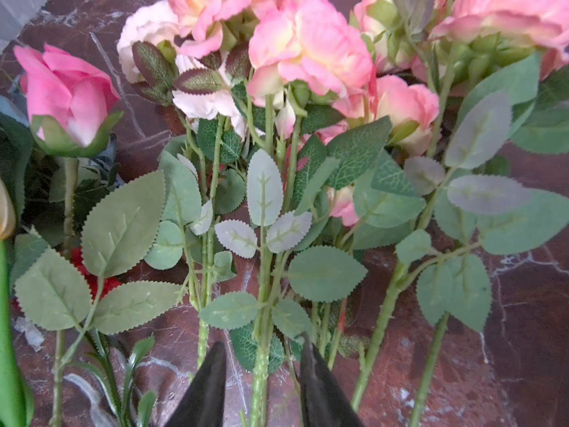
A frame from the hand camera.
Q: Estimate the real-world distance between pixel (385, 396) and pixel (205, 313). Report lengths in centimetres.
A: Just about 13.4 centimetres.
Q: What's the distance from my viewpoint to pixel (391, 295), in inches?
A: Approximately 5.9 inches.
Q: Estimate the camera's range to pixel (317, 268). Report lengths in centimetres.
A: 14.0 centimetres from the camera.
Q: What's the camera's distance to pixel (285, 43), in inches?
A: Roughly 5.0 inches.
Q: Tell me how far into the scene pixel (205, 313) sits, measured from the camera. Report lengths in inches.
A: I'd estimate 5.2 inches.
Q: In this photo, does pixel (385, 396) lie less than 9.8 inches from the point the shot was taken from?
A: yes
